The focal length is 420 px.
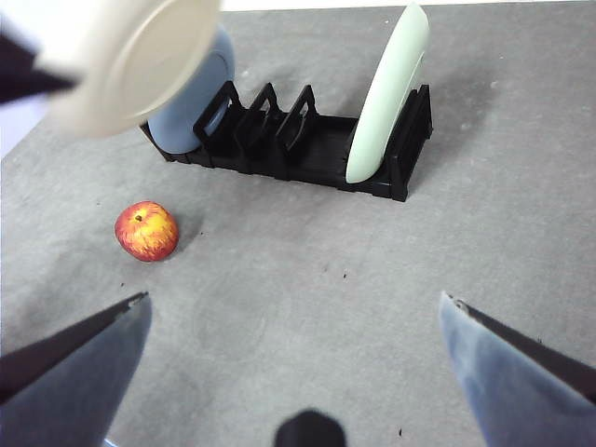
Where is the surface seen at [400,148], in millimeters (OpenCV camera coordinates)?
(102, -79, 450)

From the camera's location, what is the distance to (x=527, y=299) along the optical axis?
39.8 cm

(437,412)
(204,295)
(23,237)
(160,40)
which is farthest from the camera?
(23,237)

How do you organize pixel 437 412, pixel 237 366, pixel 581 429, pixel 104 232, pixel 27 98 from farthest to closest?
pixel 104 232 → pixel 237 366 → pixel 437 412 → pixel 27 98 → pixel 581 429

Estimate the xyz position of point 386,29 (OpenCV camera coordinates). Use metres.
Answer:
(0.136, -0.326, 0.711)

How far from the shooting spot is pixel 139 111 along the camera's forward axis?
1.188 ft

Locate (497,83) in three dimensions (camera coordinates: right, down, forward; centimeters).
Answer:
(25.7, -18.6, 56.5)

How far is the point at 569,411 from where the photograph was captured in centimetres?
6.7

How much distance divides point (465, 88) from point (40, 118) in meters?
0.825

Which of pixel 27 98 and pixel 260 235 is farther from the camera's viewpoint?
pixel 260 235

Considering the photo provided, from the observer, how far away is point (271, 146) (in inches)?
24.01

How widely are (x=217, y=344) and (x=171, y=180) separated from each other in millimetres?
293

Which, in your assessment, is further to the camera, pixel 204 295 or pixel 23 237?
pixel 23 237

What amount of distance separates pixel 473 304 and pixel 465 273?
3.4cm

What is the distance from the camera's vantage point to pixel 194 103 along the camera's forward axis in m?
0.564

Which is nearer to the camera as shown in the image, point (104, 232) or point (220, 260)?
point (220, 260)

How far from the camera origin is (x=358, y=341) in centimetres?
42.2

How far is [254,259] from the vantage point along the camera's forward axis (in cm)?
51.4

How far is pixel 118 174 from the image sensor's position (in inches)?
27.33

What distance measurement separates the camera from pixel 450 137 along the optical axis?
0.538m

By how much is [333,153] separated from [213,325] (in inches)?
10.79

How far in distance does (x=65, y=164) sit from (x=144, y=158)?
172 millimetres

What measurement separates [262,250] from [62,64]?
0.298 metres
